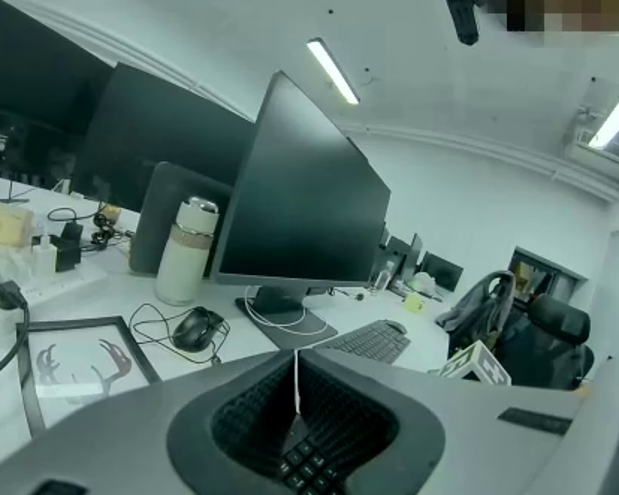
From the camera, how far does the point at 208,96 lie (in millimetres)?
2504

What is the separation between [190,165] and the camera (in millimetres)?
555

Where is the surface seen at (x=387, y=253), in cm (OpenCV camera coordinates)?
(49.7, 3.9, 140.1)

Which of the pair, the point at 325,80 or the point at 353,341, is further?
the point at 325,80

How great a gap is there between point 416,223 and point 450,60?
228.8cm

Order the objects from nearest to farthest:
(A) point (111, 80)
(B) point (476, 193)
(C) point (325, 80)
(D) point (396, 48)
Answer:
(A) point (111, 80) < (D) point (396, 48) < (B) point (476, 193) < (C) point (325, 80)

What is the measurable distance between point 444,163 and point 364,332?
3.59 meters

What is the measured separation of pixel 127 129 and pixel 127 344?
52.8 centimetres

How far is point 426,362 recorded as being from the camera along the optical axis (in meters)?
0.61

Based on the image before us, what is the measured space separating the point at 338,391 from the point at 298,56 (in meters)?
4.07

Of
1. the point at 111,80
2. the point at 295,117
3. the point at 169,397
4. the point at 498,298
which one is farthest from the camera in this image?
the point at 498,298

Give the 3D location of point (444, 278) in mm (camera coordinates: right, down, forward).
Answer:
(1860, 437, 2881)

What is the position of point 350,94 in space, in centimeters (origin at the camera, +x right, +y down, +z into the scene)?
(62.0, -217.7, 284.8)

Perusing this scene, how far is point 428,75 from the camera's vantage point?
2.45 meters

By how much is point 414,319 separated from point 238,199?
3.595ft

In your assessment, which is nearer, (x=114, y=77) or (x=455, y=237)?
(x=114, y=77)

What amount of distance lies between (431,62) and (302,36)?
175.5cm

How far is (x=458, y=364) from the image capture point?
212 millimetres

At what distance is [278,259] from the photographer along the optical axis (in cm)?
36.7

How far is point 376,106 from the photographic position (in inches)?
141.35

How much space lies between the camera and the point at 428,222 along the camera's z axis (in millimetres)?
3232

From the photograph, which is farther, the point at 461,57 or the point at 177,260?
the point at 461,57

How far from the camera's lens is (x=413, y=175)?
340.8 centimetres
